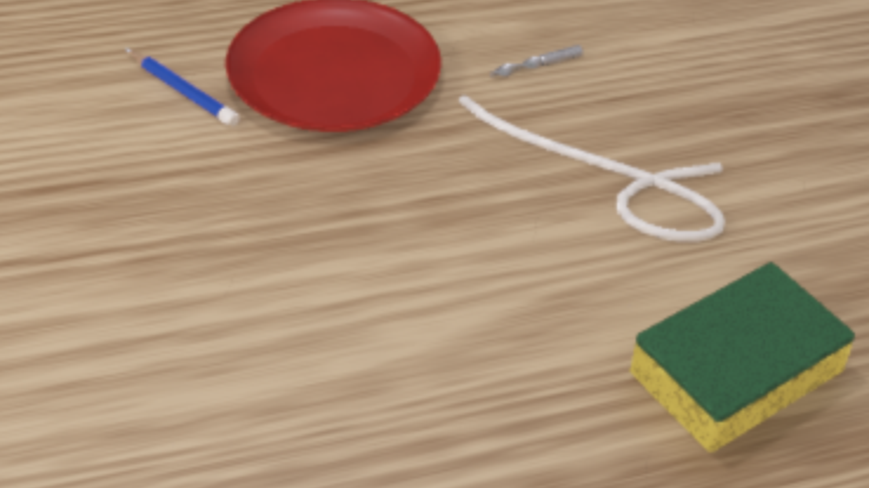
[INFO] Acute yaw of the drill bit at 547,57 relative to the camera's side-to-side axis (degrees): 25 deg
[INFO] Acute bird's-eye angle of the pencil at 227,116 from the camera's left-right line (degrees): 42 deg
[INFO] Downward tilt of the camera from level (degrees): 45 deg
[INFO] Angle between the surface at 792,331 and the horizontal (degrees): 0 deg
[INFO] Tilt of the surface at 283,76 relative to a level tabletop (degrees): 0 deg
